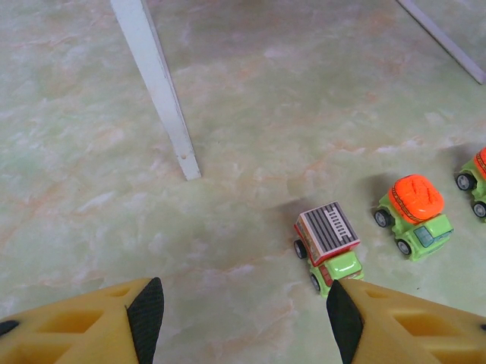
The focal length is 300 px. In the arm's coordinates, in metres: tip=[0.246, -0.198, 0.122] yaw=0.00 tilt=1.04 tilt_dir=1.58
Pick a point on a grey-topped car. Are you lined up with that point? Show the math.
Grey-topped car: pixel (328, 244)
Going straight down, the gripper lands at: (248, 315)
Offset right in the picture: about 0.046 m
Offset up in the picture: about 0.034 m
Picture right, in the arm's axes = (cos(yaw), sin(yaw)) = (cos(0.00), sin(0.00)) = (1.000, 0.000)
Picture up, in the arm's axes = (-sin(yaw), cos(yaw)) = (0.000, 1.000)
Move = offset right * picture right + offset up * picture up = 0.046 * (1.000, 0.000) + 0.034 * (0.000, 1.000) = (0.046, 0.034) m
Target = tip + move = (0.246, -0.198) + (0.046, 0.034) = (0.292, -0.164) m
Distance to move = sqrt(0.046^2 + 0.034^2) = 0.057 m
Lined up (within 0.02 m)? 0.057 >= 0.02, so no
